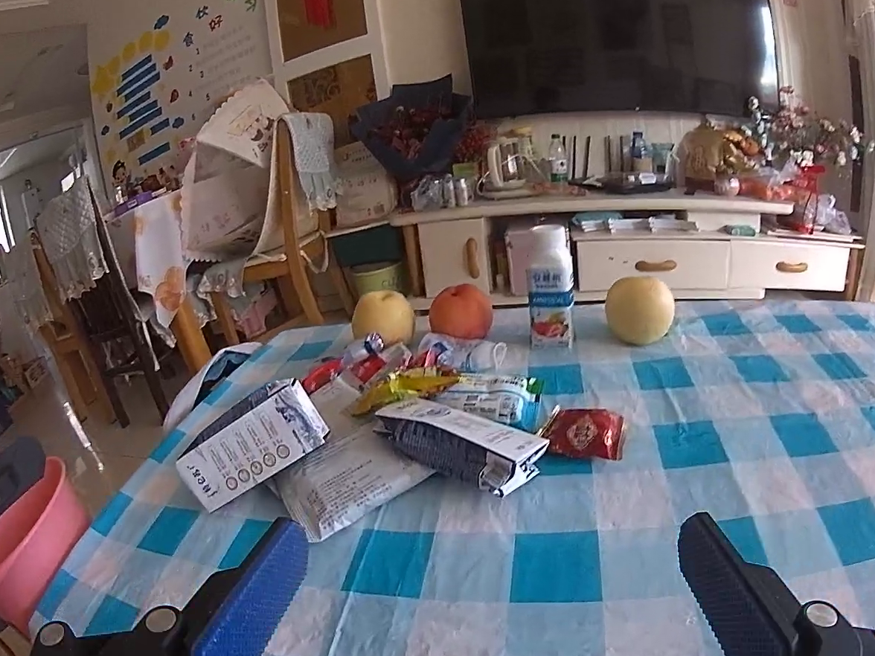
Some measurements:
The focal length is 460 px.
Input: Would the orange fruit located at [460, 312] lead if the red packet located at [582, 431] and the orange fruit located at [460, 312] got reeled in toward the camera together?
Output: no
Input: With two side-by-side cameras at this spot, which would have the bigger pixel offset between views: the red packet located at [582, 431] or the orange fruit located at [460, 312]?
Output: the red packet
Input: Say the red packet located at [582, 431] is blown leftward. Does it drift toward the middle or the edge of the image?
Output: the middle
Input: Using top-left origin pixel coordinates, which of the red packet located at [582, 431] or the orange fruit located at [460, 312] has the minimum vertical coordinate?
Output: the orange fruit
